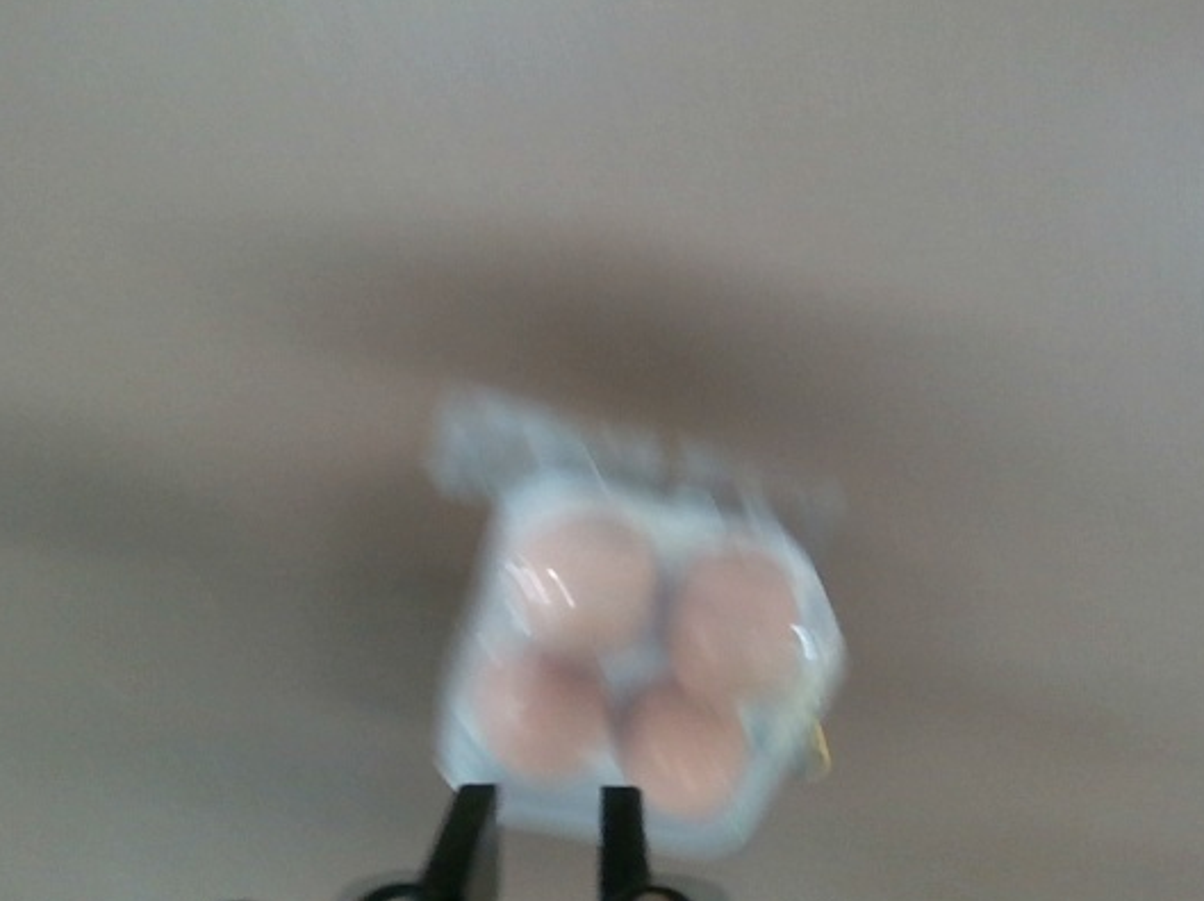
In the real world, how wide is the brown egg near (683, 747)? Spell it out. Four centimetres.
